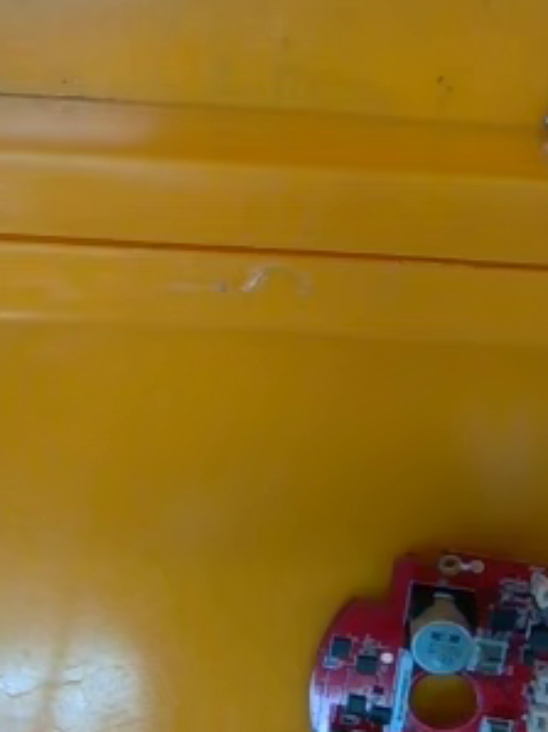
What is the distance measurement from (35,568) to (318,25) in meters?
0.16

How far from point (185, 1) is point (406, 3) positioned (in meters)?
0.05

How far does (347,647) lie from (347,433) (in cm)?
6.3

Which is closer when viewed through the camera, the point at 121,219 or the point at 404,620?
the point at 121,219

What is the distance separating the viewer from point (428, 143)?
21.4 cm

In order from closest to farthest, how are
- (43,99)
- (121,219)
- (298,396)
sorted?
(121,219) → (43,99) → (298,396)

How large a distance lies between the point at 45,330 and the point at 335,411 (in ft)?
0.25

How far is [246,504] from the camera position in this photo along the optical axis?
26.1cm

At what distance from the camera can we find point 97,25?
218 millimetres

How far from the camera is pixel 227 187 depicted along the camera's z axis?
0.17 meters

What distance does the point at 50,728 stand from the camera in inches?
11.11

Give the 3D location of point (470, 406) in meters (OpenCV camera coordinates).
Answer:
(0.052, 0.010, 0.256)

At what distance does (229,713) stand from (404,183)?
0.587ft

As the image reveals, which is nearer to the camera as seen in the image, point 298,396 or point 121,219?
point 121,219

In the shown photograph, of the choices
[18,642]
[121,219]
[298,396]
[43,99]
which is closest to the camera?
[121,219]

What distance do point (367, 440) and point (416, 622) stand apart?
0.05 meters

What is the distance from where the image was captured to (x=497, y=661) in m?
0.27

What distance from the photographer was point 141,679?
278 millimetres

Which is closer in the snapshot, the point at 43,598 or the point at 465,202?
the point at 465,202

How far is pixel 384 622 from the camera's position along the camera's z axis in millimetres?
268

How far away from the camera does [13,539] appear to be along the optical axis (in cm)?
26.1

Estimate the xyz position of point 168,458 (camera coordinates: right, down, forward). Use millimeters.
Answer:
(-28, 24, 255)

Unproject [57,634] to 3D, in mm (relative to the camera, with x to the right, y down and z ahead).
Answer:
(-61, 75, 272)
